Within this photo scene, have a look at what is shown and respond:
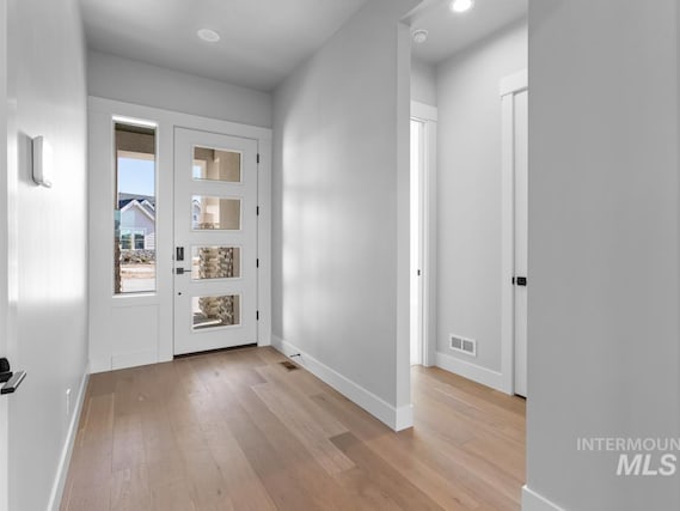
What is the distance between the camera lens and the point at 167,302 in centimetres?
372

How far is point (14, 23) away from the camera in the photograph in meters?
1.02

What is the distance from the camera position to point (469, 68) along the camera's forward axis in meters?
3.28

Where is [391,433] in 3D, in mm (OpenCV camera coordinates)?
(329, 1138, 2305)

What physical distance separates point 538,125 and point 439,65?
243cm

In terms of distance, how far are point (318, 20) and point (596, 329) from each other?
289 cm

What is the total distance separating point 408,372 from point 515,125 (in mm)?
2132

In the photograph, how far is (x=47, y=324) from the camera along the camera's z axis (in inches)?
57.8

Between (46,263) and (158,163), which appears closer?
(46,263)

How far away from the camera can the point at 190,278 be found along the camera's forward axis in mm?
3856

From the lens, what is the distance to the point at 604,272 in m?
1.34

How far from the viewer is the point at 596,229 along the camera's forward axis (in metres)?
1.36

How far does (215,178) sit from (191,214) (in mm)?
493

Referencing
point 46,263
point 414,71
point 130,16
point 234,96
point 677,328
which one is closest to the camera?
point 677,328

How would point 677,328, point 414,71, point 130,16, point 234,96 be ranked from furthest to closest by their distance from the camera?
1. point 234,96
2. point 414,71
3. point 130,16
4. point 677,328

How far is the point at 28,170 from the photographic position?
119cm

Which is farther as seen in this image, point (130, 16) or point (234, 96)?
point (234, 96)

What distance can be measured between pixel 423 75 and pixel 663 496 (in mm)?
3479

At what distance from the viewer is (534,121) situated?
1551mm

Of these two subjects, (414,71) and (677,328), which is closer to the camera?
(677,328)

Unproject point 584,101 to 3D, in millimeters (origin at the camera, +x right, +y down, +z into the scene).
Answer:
(944, -594, 1385)

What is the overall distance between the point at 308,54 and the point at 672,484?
376 cm

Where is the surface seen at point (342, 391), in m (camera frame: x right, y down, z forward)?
(0.02, 1.10, 2.90)
